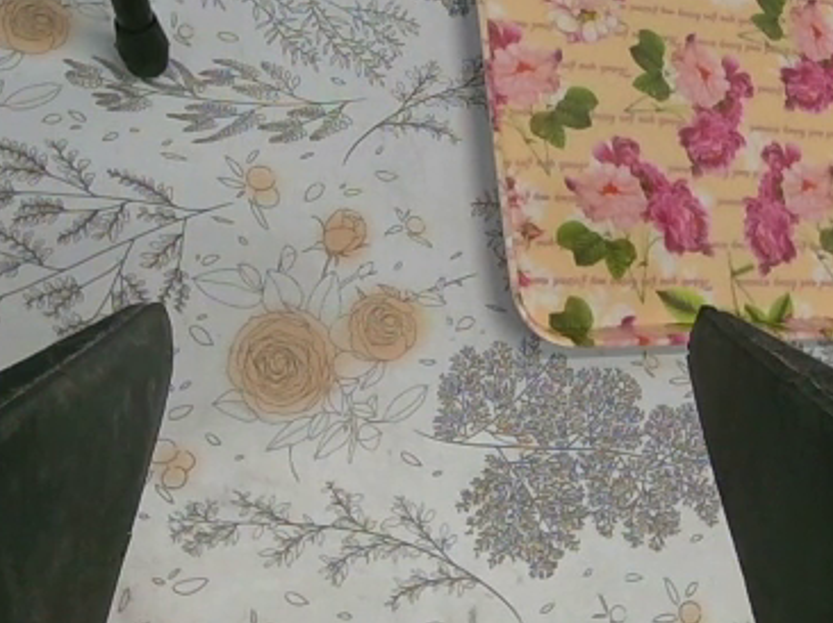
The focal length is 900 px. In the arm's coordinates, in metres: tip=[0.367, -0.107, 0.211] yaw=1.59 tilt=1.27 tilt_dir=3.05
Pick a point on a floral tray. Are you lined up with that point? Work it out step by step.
Floral tray: at (754, 117)
Going straight down, the gripper lands at: (258, 454)
Gap right in the image ≈ 0.221 m
Gap up in the image ≈ 0.165 m
Image right, in the arm's axes = (cos(yaw), sin(yaw)) = (cos(1.59), sin(1.59)) = (-0.019, 1.000)
Image up, in the arm's axes = (-sin(yaw), cos(yaw)) = (-1.000, -0.019)
Move = gap right * image right + gap up * image up = 0.221 * (-0.019, 1.000) + 0.165 * (-1.000, -0.019) = (-0.169, 0.218) m
New position = tip + move = (0.367, -0.107) + (-0.169, 0.218) = (0.198, 0.111) m
Distance to move = sqrt((-0.169)^2 + 0.218^2) = 0.276 m
Lined up (within 0.02 m)? 0.276 >= 0.02, so no
